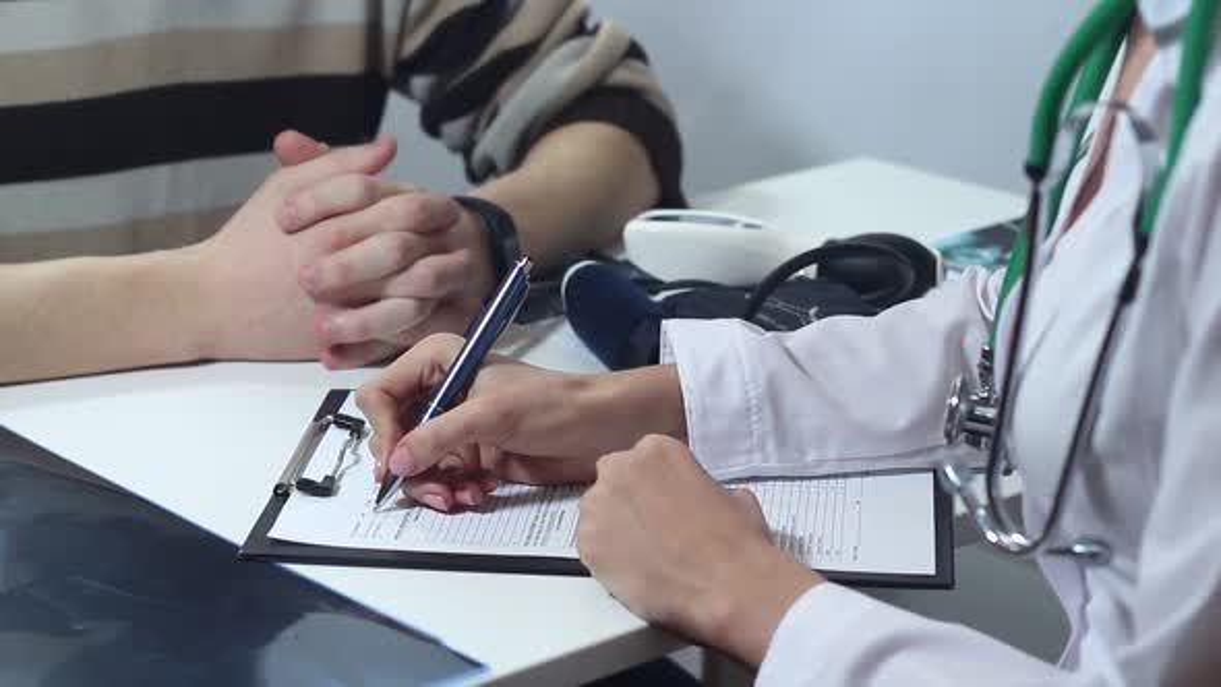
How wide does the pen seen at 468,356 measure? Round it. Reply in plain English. Best guess: 0.01 meters.
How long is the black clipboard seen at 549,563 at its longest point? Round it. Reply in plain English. Around 0.30 meters, longest side.
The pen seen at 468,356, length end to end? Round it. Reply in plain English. Looks like 0.14 meters.
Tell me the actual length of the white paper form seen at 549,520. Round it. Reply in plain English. I'd put the white paper form seen at 549,520 at 0.29 meters.
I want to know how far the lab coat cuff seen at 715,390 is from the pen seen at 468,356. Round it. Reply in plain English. I'd say 0.12 meters.
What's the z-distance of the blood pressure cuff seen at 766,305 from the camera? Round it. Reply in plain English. Approximately 1.30 meters.
